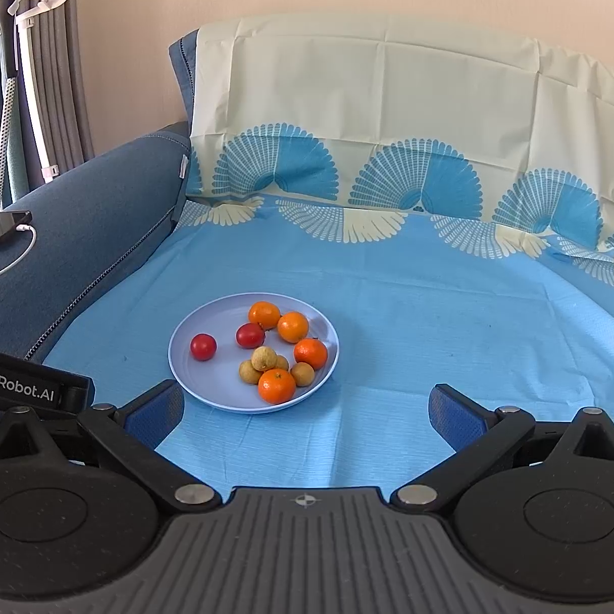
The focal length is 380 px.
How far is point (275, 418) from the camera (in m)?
0.368
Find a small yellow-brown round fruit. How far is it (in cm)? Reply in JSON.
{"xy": [304, 373], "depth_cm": 39.1}
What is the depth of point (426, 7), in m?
0.615
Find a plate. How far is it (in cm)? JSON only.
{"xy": [214, 382], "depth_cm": 39.9}
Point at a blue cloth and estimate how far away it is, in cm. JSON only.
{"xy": [536, 335], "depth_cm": 46.4}
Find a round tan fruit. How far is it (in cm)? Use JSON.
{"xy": [248, 373], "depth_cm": 39.3}
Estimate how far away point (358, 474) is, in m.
0.315
